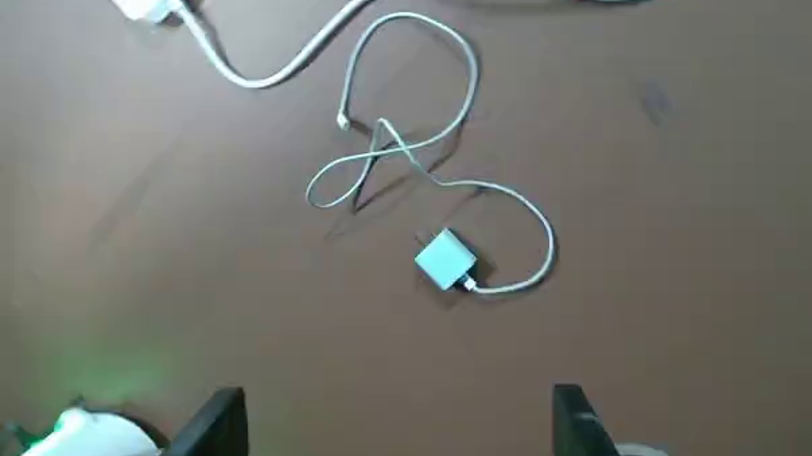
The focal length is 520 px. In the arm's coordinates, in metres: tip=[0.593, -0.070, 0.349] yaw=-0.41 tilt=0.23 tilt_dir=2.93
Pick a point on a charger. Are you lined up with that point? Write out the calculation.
Charger: pixel (445, 261)
Where the gripper would land: (509, 207)
Offset right in the image: about -0.057 m
Offset up in the image: about -0.050 m
Image right, in the arm's axes = (cos(yaw), sin(yaw)) = (cos(-0.41), sin(-0.41)) = (0.917, -0.399)
Image up, in the arm's axes = (-sin(yaw), cos(yaw)) = (0.399, 0.917)
Move = offset right * image right + offset up * image up = -0.057 * (0.917, -0.399) + (-0.050) * (0.399, 0.917) = (-0.072, -0.023) m
New position = tip + move = (0.593, -0.070) + (-0.072, -0.023) = (0.521, -0.093) m
Distance to move = sqrt((-0.072)^2 + (-0.023)^2) = 0.076 m
Lined up (within 0.02 m)? 0.076 >= 0.02, so no
